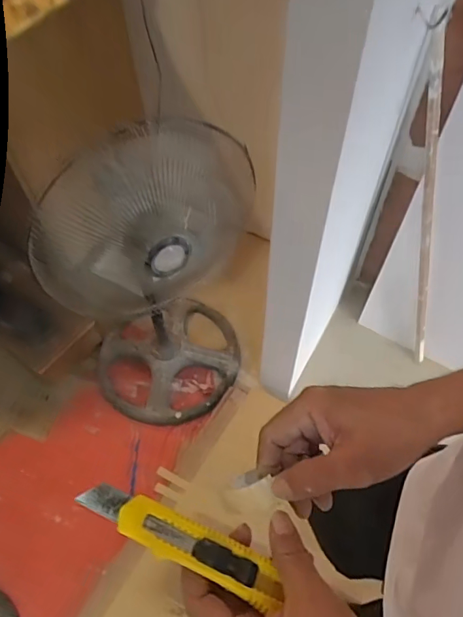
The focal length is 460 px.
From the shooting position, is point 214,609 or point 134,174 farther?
point 134,174

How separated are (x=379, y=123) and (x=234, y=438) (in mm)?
1050

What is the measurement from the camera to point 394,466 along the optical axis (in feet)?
0.99

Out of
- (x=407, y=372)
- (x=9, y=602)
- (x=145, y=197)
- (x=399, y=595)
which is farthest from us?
(x=407, y=372)

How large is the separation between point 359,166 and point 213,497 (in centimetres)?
104.9

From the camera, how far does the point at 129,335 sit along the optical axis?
1.66 meters

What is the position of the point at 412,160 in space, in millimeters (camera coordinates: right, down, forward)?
(537, -440, 1380)

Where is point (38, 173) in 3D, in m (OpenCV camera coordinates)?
(-0.550, -0.384, 1.323)

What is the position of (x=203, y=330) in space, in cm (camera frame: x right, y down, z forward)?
(-10.6, 8.4, 177.2)

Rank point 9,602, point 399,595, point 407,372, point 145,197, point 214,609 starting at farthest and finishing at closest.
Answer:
point 407,372 > point 9,602 > point 145,197 > point 399,595 > point 214,609

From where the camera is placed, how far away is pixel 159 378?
5.352 feet

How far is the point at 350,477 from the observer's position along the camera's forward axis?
0.30 metres

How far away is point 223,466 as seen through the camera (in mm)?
1516

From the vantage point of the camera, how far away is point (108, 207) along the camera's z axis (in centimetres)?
104.8

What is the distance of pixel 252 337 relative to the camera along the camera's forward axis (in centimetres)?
167.8

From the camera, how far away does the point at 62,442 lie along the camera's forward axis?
1534 mm

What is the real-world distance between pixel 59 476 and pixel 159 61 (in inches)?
54.50

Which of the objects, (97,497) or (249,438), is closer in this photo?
(97,497)

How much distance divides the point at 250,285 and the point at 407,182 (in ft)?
2.02

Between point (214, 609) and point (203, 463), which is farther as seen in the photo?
point (203, 463)

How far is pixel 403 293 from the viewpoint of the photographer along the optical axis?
63.67 inches

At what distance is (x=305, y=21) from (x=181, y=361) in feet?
3.76

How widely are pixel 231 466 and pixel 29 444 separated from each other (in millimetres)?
652
